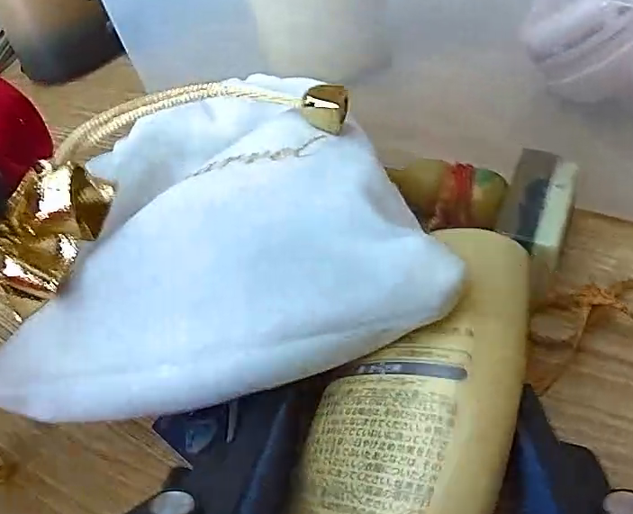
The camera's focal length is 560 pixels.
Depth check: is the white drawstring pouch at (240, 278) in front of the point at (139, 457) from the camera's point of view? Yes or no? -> Yes.
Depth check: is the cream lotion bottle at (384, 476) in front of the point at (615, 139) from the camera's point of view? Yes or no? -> Yes.
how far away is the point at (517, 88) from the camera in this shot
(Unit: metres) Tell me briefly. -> Seen from the camera, the point at (517, 88) lies at a depth of 0.130 m.
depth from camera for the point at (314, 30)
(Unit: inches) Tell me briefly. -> The z-distance from the camera to the point at (314, 30) is 5.8 in.
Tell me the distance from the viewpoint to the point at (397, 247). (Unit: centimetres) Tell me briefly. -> The z-distance from the camera to the point at (397, 247) is 10.4 cm.
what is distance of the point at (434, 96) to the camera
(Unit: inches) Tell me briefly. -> Seen from the camera, the point at (434, 96) lies at a depth of 5.8 in.
